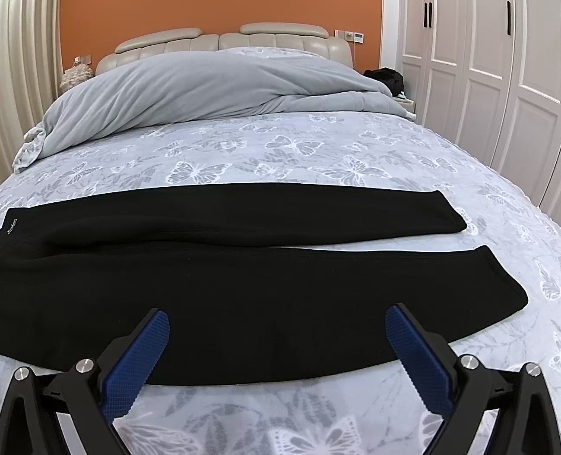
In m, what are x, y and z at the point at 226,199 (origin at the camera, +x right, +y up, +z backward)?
(-0.080, 0.042, -0.386)

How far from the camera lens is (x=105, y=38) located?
136.2 cm

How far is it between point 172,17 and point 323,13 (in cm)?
115.0

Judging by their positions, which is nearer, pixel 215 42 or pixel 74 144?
pixel 74 144

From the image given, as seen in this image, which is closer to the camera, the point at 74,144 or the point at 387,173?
the point at 387,173

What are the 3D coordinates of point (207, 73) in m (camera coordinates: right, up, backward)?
(-0.249, 0.533, -0.785)

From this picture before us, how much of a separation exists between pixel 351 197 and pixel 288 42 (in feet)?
5.285

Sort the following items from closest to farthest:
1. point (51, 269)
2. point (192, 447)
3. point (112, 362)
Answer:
1. point (112, 362)
2. point (192, 447)
3. point (51, 269)

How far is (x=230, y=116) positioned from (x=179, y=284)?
2.598 feet

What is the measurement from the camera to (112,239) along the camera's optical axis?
290 millimetres

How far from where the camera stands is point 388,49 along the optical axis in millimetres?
1783

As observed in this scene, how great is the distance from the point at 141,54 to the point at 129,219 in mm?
1749

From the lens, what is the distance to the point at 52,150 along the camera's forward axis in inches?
27.53

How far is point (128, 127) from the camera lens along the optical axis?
820mm

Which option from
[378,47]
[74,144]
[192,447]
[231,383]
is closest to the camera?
[192,447]

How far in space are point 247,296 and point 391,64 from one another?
241.0cm

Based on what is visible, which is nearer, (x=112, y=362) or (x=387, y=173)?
(x=112, y=362)

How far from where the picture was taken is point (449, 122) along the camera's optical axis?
1.431 metres

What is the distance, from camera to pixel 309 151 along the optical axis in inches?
24.36

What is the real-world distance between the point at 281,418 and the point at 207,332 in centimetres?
10.4

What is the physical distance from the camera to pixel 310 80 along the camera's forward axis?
0.976m

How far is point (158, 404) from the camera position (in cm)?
17.0

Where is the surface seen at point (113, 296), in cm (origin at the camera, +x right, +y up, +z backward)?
(-18.4, -7.6, -24.4)
